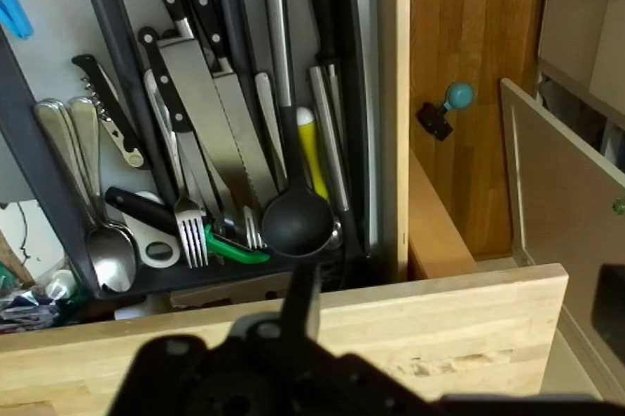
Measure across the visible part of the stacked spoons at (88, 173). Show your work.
Actual size ≈ 21.7 cm
Edges: (62, 103), (130, 287)
Apparent size = √((130 − 62)² + (287 − 103)²) = 196 px
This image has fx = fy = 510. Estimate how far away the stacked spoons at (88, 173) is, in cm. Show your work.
Depth = focal length × actual size ÷ apparent size = 510 × 21.7 ÷ 196 = 56.5 cm
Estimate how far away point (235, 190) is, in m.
0.580
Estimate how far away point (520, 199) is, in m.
1.442
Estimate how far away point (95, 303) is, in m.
0.628
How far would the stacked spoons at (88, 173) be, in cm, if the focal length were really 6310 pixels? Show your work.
Depth = focal length × actual size ÷ apparent size = 6310 × 21.7 ÷ 196 = 698.6 cm
